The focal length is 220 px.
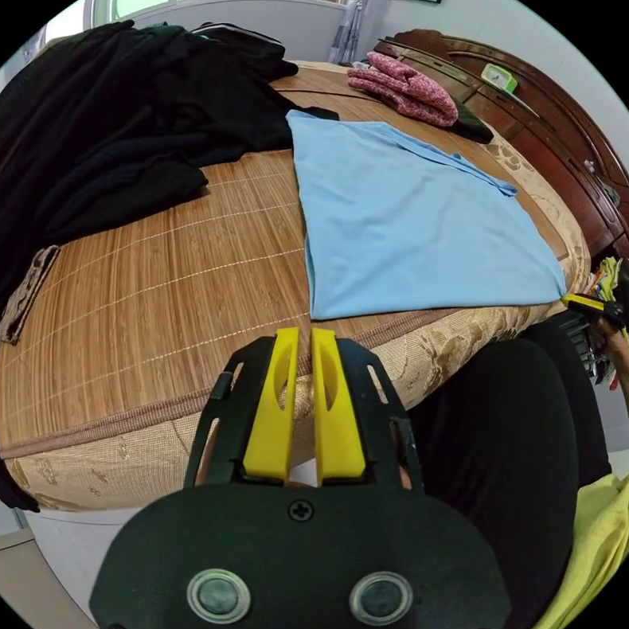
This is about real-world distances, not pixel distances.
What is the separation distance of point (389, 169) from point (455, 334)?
0.882 ft

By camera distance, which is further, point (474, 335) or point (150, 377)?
point (474, 335)

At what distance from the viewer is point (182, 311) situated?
174 millimetres

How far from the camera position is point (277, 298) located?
19.8cm

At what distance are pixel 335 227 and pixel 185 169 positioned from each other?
0.678 feet

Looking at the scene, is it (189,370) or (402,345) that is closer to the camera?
(189,370)

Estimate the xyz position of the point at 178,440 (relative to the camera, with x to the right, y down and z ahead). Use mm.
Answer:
(-104, 96, 135)

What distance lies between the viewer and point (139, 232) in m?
0.202

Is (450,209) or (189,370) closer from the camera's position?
(189,370)

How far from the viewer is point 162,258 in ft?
0.635

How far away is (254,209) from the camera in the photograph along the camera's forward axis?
24.3 centimetres

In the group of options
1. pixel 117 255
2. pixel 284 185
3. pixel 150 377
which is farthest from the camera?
pixel 284 185

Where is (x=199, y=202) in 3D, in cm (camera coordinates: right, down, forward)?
(-13.7, -14.0, 23.5)

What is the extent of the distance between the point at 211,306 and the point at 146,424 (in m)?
0.114

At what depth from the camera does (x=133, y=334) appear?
0.510 feet

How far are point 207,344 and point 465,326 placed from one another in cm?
26.8

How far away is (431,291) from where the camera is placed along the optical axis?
22.3 centimetres

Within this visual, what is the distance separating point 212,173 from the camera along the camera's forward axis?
265 millimetres

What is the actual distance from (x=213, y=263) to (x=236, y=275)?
0.092 feet

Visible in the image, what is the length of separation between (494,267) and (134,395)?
45.8 cm

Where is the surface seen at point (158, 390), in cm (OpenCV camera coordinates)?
(-12.3, 5.7, 14.2)

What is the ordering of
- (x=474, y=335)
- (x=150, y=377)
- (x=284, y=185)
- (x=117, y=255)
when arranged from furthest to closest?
(x=284, y=185), (x=474, y=335), (x=117, y=255), (x=150, y=377)

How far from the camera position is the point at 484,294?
9.52 inches
